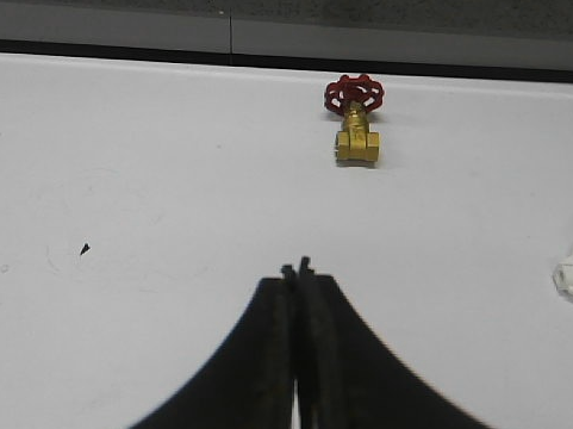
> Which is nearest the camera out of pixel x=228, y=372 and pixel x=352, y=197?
Pixel x=228, y=372.
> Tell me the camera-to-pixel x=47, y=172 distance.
45.8 cm.
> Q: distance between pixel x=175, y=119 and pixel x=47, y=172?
11.4 cm.
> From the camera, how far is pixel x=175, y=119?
50.8 cm.
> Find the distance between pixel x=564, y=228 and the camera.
44.9 cm.
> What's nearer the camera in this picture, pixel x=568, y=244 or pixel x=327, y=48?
Pixel x=568, y=244.
